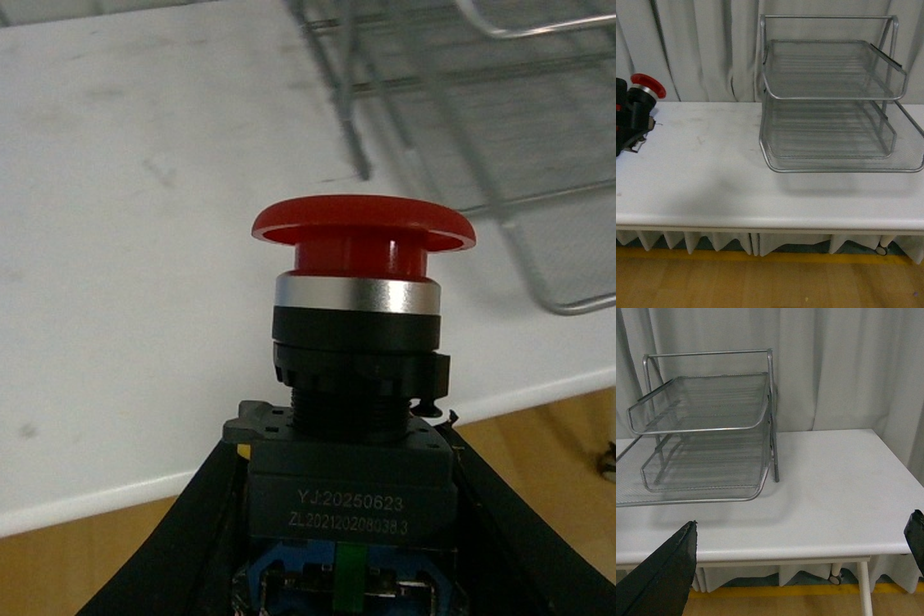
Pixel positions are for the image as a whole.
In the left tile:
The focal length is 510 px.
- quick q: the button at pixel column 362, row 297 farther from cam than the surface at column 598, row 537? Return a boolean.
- False
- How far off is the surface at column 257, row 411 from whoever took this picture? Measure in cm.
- 9.4 centimeters or so.
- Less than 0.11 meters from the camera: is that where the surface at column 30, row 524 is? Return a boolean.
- False
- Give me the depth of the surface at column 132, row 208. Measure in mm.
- I'd estimate 382 millimeters.
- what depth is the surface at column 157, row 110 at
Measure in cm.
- 43.7 centimeters, roughly.
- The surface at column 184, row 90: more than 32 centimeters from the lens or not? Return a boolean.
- True
